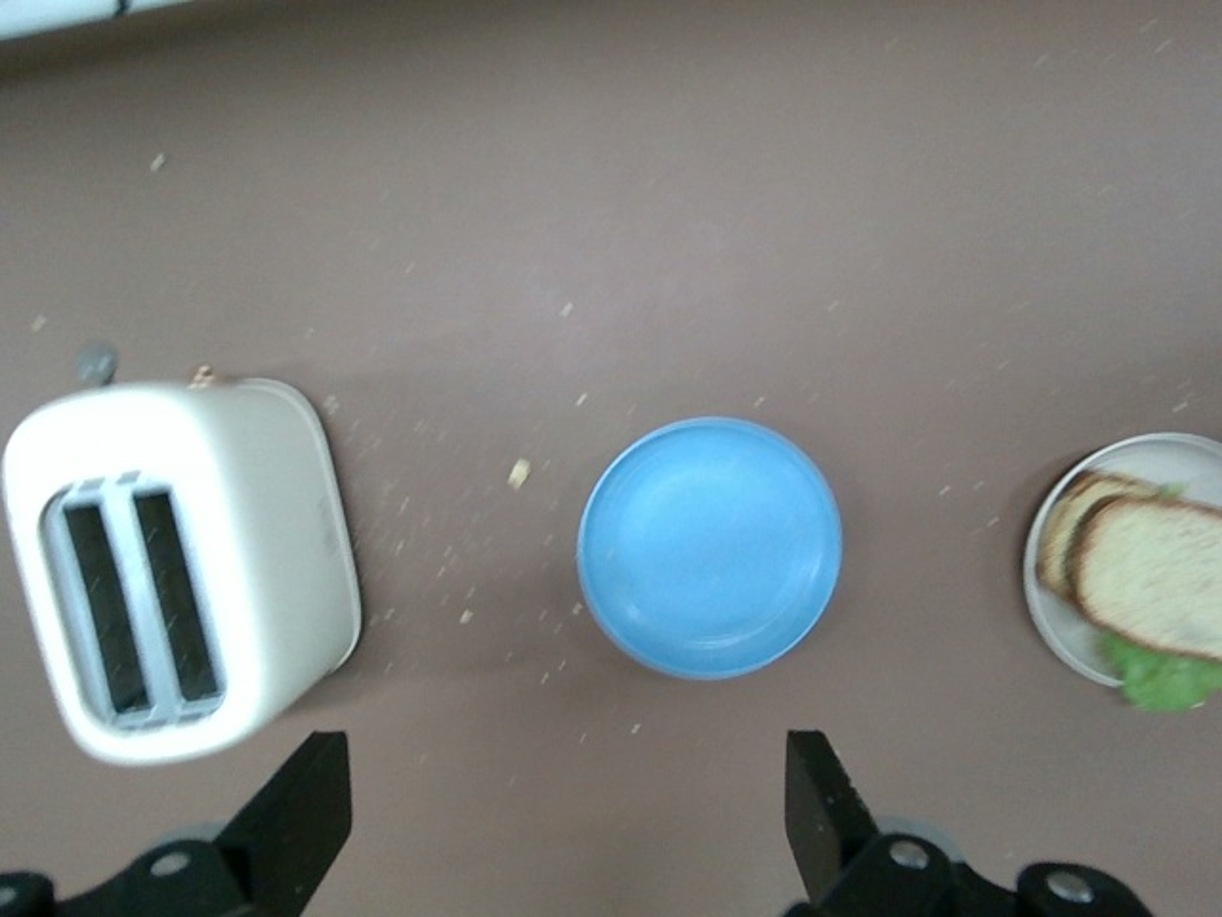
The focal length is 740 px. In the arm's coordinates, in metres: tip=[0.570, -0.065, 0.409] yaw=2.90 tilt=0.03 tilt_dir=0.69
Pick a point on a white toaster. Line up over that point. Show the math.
White toaster: at (176, 514)
Going straight down, the gripper lands at: (615, 489)
Offset right in the image ≈ -0.258 m
Offset up in the image ≈ 0.007 m (measured in the arm's xy plane; from this camera angle, the point appears below the landing spot)
Image right, in the arm's axes = (cos(yaw), sin(yaw)) = (cos(2.90), sin(2.90)) = (-0.971, 0.239)
Image up, in the arm's axes = (-sin(yaw), cos(yaw)) = (-0.239, -0.971)
Move = offset right * image right + offset up * image up = -0.258 * (-0.971, 0.239) + 0.007 * (-0.239, -0.971) = (0.249, -0.068) m
New position = tip + move = (0.570, -0.065) + (0.249, -0.068) = (0.819, -0.133) m
Length of the move = sqrt(0.249^2 + (-0.068)^2) = 0.258 m
Already lined up (within 0.02 m)? 0.258 >= 0.02, so no
